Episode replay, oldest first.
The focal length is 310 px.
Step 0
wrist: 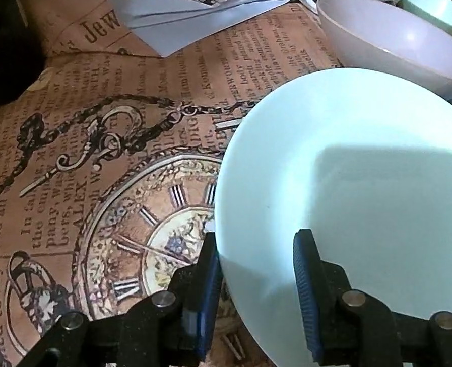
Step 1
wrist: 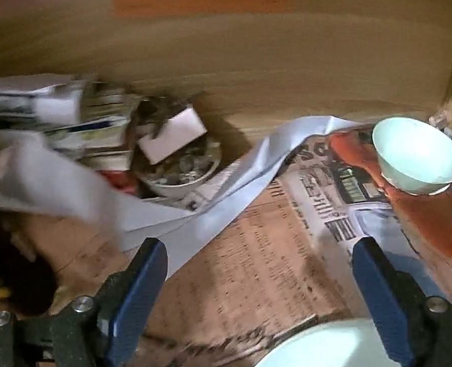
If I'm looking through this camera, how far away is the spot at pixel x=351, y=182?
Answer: approximately 0.393 m
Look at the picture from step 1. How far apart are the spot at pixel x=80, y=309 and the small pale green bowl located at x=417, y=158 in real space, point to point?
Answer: approximately 0.483 m
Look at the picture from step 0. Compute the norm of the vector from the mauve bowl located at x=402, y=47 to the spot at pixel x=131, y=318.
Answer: approximately 0.325 m
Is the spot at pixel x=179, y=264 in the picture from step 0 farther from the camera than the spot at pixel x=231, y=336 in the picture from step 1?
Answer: nope
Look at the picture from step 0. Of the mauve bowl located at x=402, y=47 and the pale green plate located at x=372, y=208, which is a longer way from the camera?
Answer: the mauve bowl
